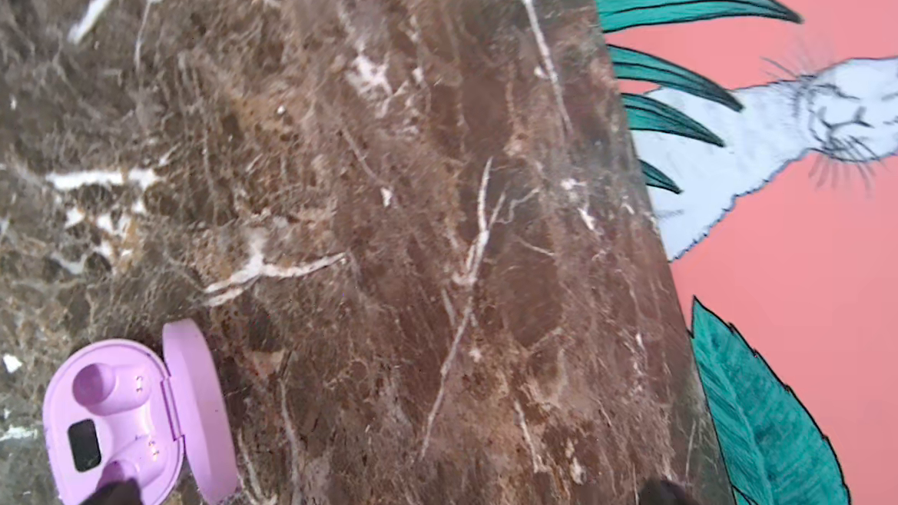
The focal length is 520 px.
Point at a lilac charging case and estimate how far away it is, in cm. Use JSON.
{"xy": [131, 410], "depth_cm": 18.7}
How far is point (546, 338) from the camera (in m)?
0.335
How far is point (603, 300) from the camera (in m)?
0.374
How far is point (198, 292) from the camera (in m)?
0.222
